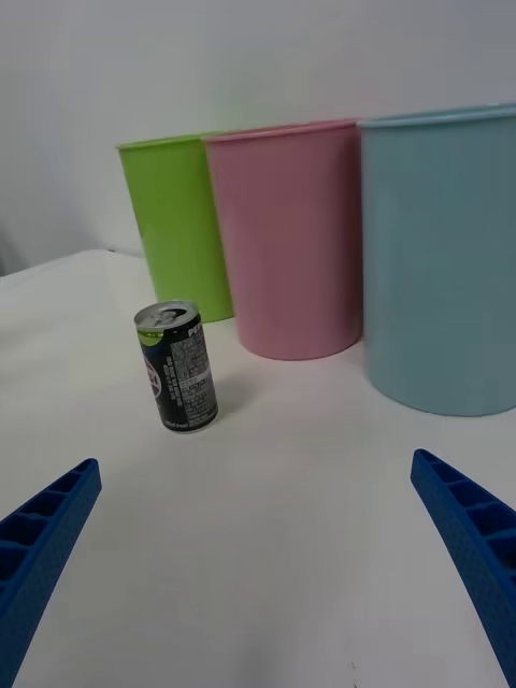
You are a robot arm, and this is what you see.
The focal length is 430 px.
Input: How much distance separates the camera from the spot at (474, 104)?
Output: 0.378 meters
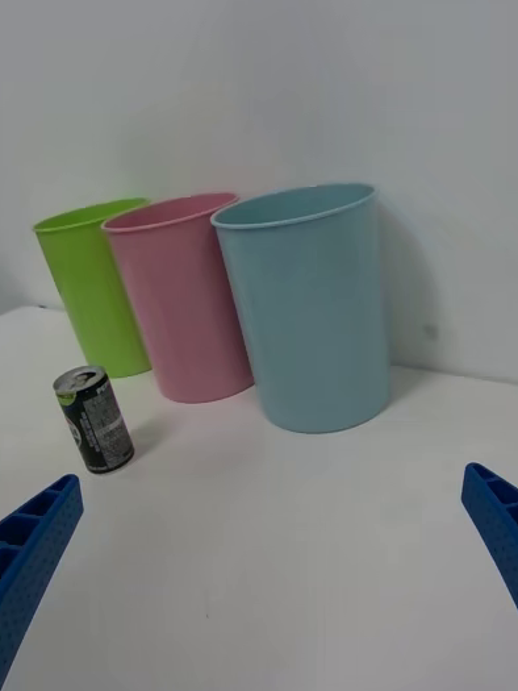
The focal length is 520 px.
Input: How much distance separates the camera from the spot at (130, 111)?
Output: 0.706 meters
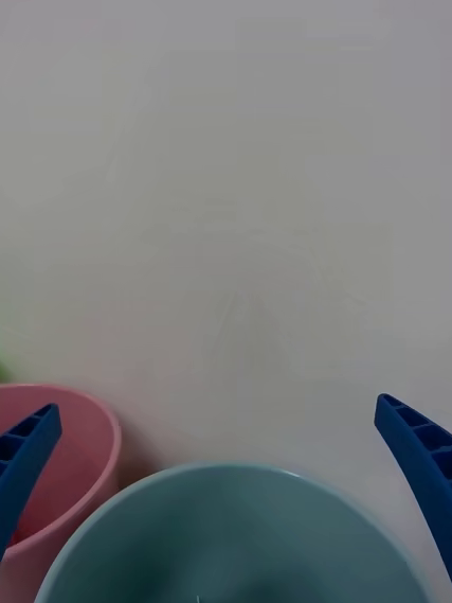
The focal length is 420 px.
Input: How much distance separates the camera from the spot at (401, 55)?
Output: 0.175 meters
